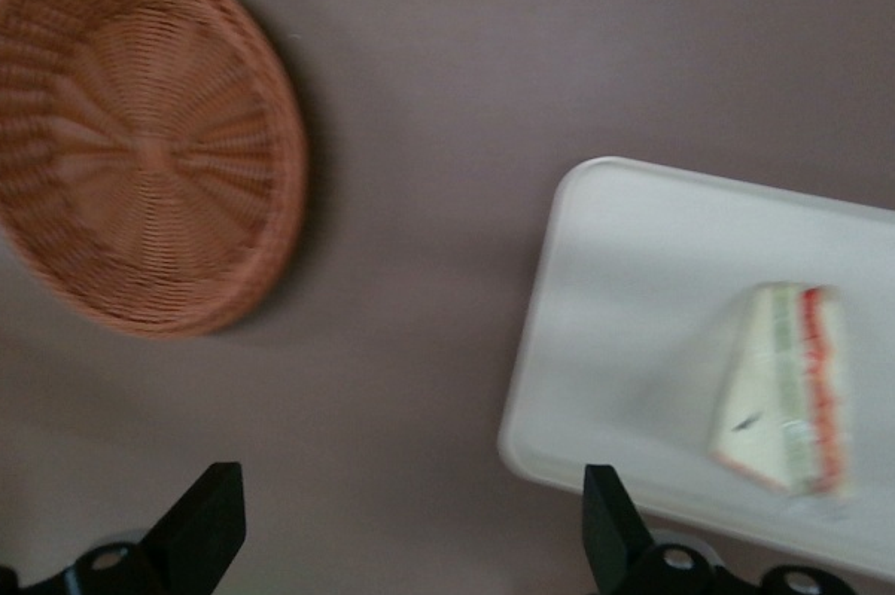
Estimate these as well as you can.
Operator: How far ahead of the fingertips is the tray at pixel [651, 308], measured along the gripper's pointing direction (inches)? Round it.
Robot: Still 10 inches.
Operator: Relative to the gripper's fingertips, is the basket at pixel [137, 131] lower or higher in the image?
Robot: In the image, the basket at pixel [137, 131] appears higher than the gripper's fingertips.
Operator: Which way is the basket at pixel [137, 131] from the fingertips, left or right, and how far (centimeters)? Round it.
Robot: 25 centimeters to the left to line up with the basket at pixel [137, 131].
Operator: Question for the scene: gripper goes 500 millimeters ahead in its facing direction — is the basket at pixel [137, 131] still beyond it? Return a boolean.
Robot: False
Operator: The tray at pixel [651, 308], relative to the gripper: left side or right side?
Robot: That's right.
